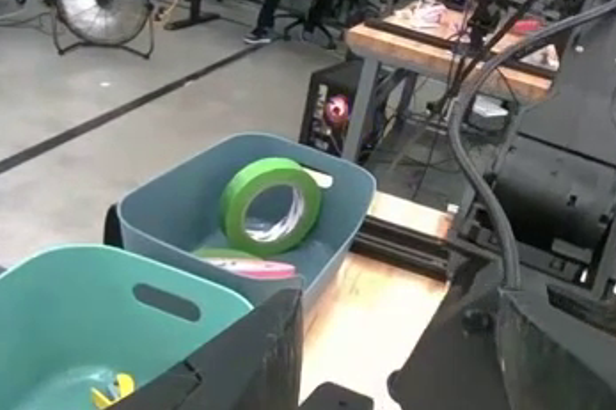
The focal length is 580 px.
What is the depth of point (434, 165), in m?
2.661
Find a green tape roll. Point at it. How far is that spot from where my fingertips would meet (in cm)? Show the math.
Where the fingertips would meet: at (405, 313), depth ~ 11.0 cm
Green tape roll: at (270, 173), depth ~ 63.1 cm
Ahead = object depth - fingertip depth = 63.1 - 11.0 = 52.1 cm
Right of the fingertips ~ -9.9 cm
Down from the fingertips ~ -6.3 cm
Total distance = sqrt(ahead**2 + right**2 + down**2) = sqrt(52.1**2 + (-9.9)**2 + (-6.3)**2) = 53.4 cm
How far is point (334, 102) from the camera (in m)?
2.478
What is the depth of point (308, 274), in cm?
66.6
